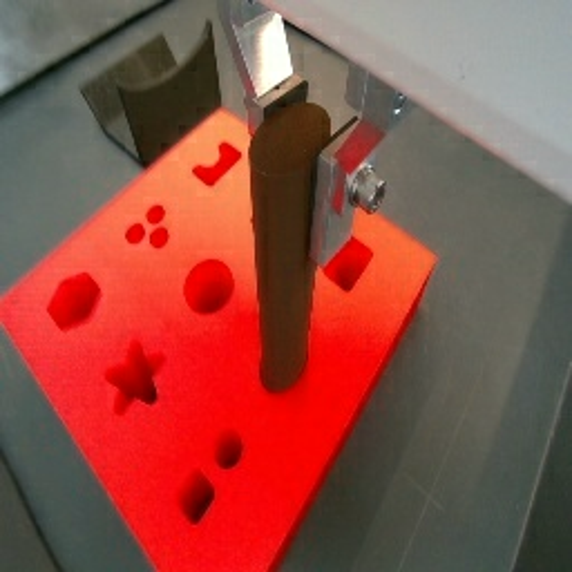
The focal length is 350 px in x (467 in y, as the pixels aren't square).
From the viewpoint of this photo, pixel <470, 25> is 6.0 cm away.
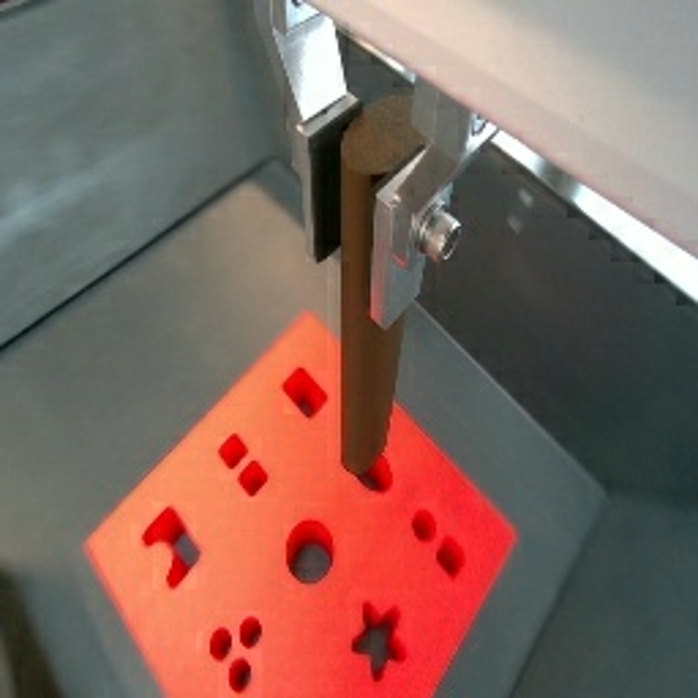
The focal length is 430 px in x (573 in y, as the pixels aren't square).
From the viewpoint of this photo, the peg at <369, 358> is 18.4 cm away.
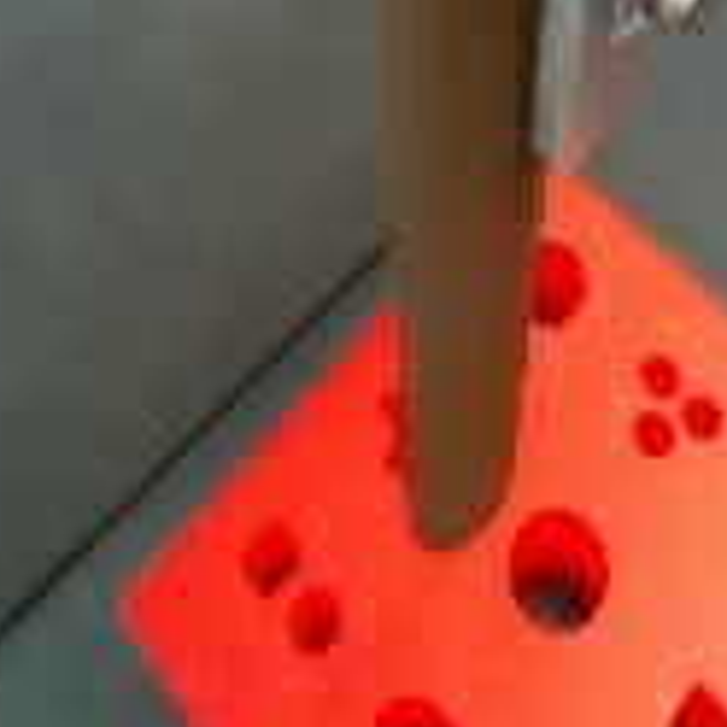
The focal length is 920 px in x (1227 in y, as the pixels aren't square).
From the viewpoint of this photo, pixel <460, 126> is 13.2 cm away.
